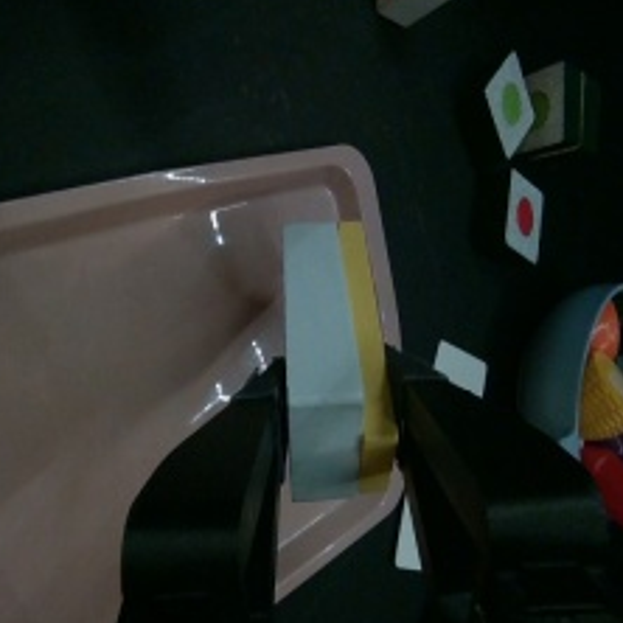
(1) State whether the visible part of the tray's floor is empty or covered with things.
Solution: Empty.
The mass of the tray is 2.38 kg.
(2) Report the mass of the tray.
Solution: The tray has a mass of 2.38 kg.
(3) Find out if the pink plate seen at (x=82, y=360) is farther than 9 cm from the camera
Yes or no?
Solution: yes
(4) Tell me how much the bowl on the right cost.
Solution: Can't tell from the photo.
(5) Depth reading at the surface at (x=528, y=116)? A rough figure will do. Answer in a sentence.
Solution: Relative to the camera, the surface at (x=528, y=116) sits at a depth of 28 cm.
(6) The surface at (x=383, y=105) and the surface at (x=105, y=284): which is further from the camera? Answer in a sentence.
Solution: Checking the surface at (x=383, y=105) against the surface at (x=105, y=284), the farther from the camera turns out to be the surface at (x=383, y=105).
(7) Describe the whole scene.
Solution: A dark gripper holds a pale block with a yellow side over the edge of a shiny pinkish tray on a dark surface. To the right are small white cards, some with a green or red dot, and a grey-blue bowl holding colourful items. The lighting is dim.
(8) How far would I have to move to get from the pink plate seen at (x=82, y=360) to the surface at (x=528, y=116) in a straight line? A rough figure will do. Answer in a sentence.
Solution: The direct distance between the pink plate seen at (x=82, y=360) and the surface at (x=528, y=116) works out to 27 cm.
